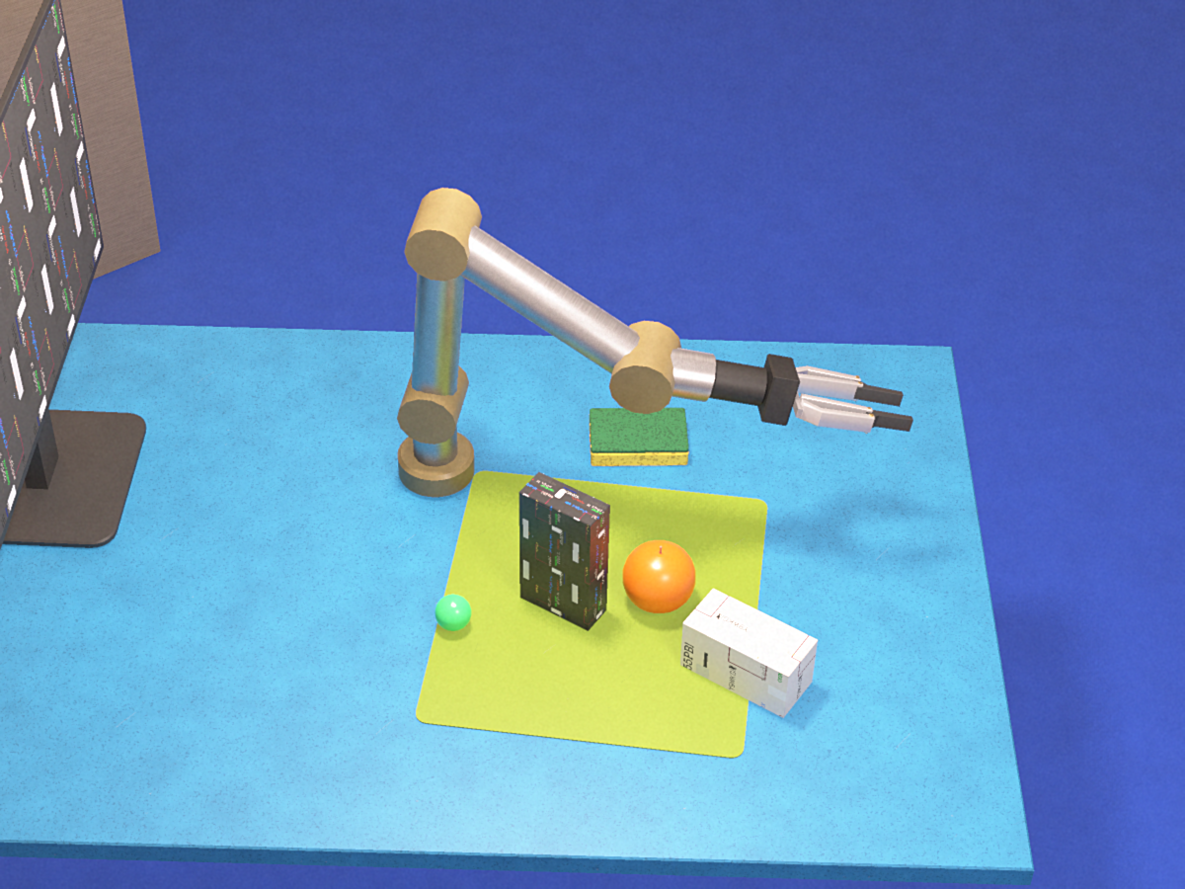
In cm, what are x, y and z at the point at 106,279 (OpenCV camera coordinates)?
(-86.1, -29.3, 376.2)

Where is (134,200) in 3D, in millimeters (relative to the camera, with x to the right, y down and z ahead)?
(-800, -427, 3714)

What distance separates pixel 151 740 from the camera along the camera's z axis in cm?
219.5

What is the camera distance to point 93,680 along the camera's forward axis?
225.2 cm

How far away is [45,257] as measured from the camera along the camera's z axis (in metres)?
2.36

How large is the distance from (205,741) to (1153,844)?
139.0 cm

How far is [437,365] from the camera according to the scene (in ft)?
7.67

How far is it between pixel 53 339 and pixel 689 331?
149.9 centimetres

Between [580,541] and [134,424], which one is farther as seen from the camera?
[134,424]

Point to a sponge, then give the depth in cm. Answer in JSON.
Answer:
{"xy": [638, 438], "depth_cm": 250.1}

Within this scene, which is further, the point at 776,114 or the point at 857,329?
the point at 776,114

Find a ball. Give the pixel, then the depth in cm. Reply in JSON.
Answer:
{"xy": [452, 612], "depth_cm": 228.2}

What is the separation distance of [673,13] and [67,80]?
2.21 meters

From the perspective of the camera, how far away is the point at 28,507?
2424 millimetres

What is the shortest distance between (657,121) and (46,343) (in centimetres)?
198.5

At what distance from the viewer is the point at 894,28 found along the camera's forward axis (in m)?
4.41

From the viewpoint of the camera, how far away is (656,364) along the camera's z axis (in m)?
2.22

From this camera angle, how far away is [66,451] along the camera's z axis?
2.49 m

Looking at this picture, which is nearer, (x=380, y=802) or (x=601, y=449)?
(x=380, y=802)
